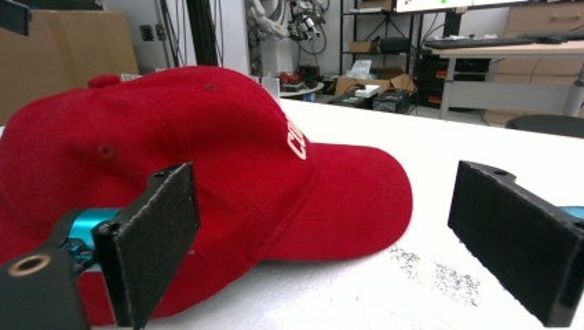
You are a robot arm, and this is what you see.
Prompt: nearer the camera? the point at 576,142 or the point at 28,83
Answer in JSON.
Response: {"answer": "point at 576,142"}

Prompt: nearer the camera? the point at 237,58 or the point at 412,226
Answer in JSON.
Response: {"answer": "point at 412,226"}

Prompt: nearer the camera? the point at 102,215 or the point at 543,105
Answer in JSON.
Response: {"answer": "point at 102,215"}

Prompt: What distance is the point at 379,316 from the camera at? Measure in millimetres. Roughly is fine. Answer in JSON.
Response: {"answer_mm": 148}

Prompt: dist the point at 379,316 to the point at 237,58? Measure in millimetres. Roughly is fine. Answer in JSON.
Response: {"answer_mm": 2646}

